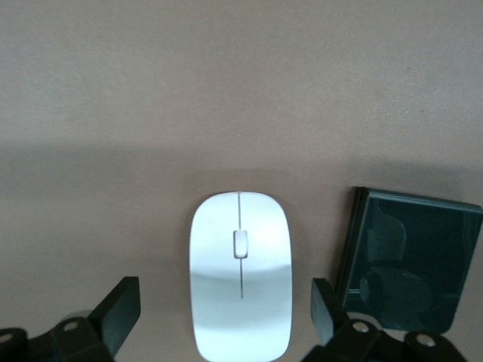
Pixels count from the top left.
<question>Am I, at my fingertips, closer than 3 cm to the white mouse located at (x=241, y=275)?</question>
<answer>yes</answer>
